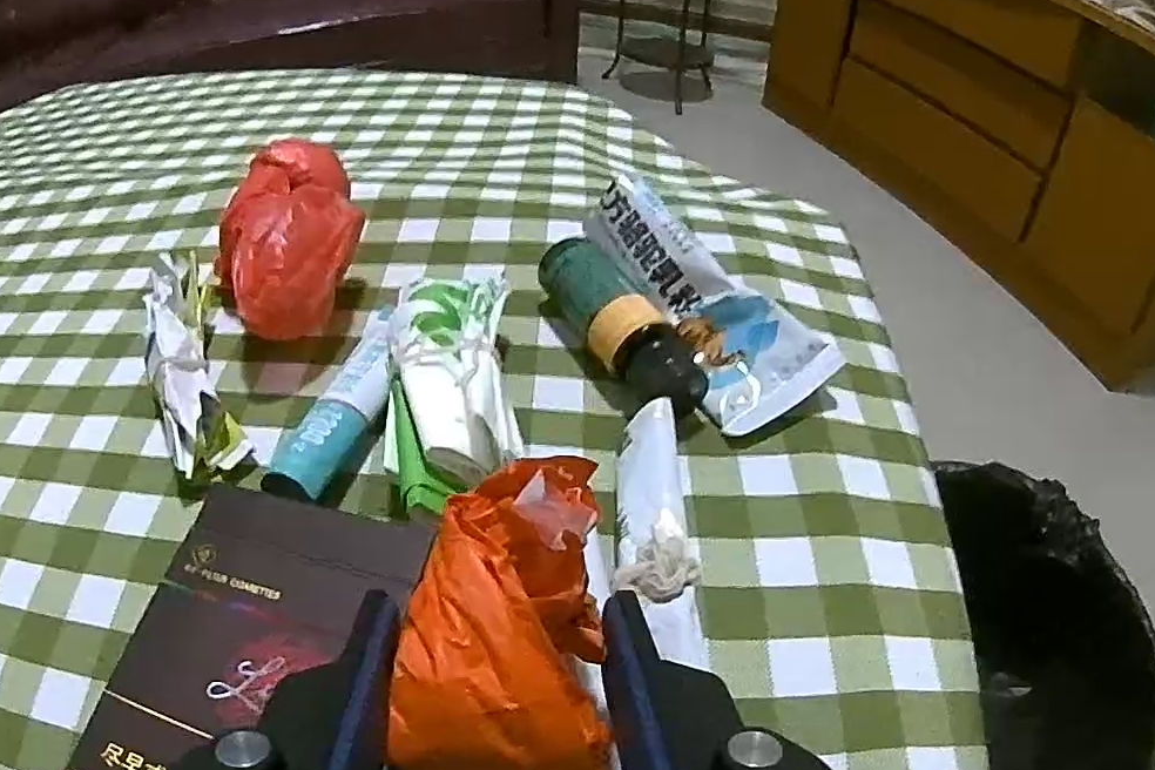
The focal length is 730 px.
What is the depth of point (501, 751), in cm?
10.0
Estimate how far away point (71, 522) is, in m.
0.17
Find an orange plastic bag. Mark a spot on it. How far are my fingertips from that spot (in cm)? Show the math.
Where the fingertips would meet: pixel (507, 639), depth: about 12.9 cm
Orange plastic bag: pixel (492, 707), depth: about 10.0 cm
Forward = object depth - fingertip depth = 10.0 - 12.9 = -2.9 cm
Right of the fingertips: about -0.2 cm
Down from the fingertips: about 0.2 cm
Straight-line distance = sqrt(forward^2 + right^2 + down^2) = sqrt((-2.9)^2 + (-0.2)^2 + 0.2^2) = 2.9 cm
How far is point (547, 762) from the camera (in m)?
0.10
